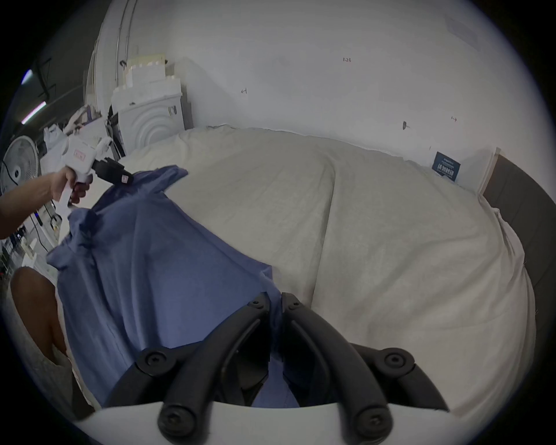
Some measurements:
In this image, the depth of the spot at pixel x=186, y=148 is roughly 58.8 cm.
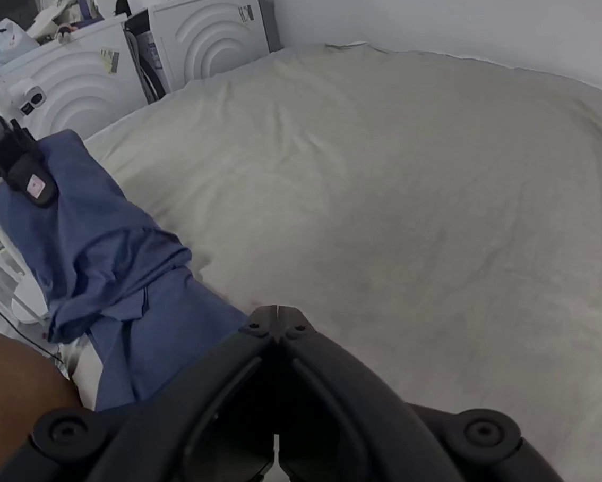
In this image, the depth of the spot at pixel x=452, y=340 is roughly 21.5 cm.
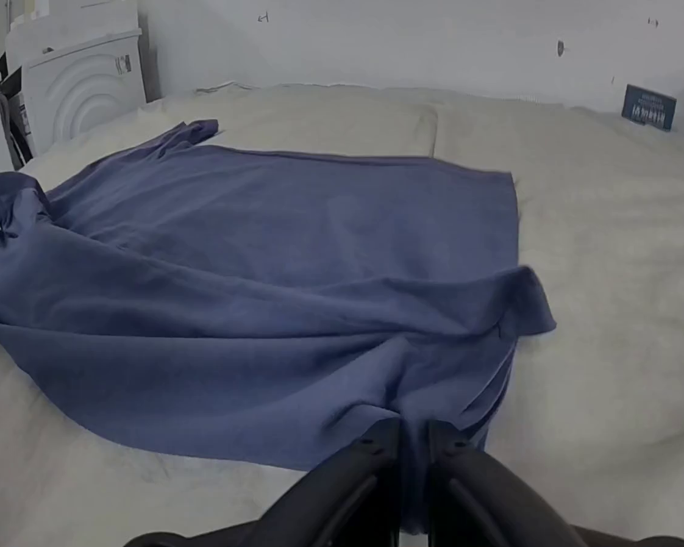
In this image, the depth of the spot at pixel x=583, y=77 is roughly 71.1 cm.
